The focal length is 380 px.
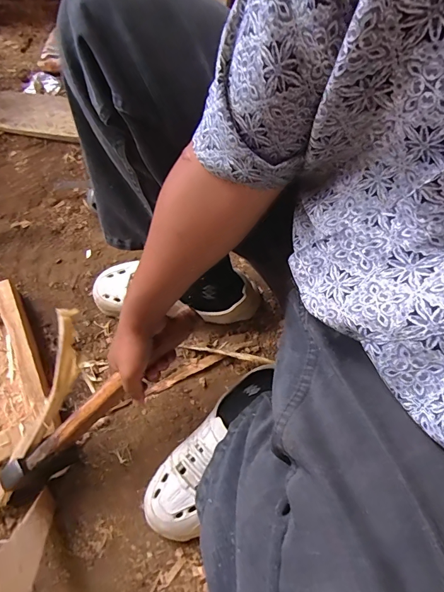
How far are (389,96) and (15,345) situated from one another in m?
0.623

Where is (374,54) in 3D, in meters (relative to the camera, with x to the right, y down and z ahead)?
(0.082, -0.131, 0.196)

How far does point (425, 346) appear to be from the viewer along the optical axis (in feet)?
0.779

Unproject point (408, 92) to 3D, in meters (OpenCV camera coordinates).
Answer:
(0.104, -0.115, 0.206)

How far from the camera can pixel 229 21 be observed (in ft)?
0.870

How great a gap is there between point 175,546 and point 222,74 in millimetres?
595

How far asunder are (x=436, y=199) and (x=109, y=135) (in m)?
0.304

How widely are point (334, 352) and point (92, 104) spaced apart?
12.73 inches

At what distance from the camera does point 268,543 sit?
0.261 meters

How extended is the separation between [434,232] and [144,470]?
53.7 centimetres

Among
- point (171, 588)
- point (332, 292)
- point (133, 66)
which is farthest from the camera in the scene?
point (171, 588)

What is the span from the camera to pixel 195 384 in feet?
2.136

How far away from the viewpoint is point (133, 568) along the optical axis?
21.51 inches

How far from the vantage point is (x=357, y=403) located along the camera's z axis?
28.4 cm

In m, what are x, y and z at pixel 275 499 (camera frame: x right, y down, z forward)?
(0.039, 0.149, 0.293)

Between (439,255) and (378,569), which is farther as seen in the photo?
(439,255)

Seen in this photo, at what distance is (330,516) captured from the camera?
23.2 cm

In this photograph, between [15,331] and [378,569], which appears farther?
[15,331]

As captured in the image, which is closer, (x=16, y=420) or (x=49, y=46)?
(x=16, y=420)

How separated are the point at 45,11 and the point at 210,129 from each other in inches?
41.07

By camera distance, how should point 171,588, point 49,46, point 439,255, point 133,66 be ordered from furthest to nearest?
point 49,46 > point 171,588 > point 133,66 > point 439,255

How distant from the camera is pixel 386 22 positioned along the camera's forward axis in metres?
0.180

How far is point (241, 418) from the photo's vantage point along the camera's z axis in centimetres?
49.6
